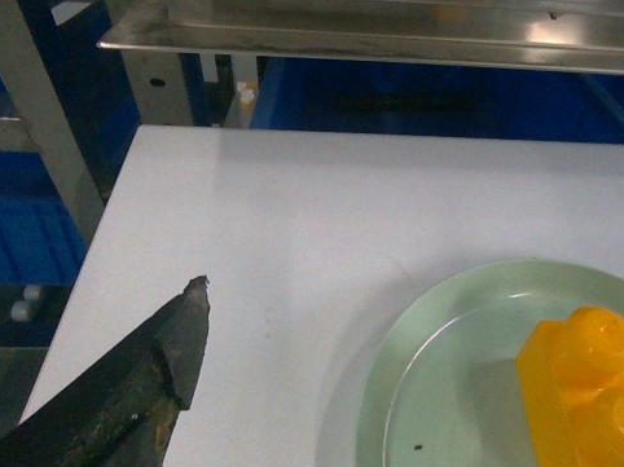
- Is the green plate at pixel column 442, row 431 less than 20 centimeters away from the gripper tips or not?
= Yes.
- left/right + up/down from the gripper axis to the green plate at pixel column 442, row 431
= Right by 2.0 centimeters, down by 11.9 centimeters.
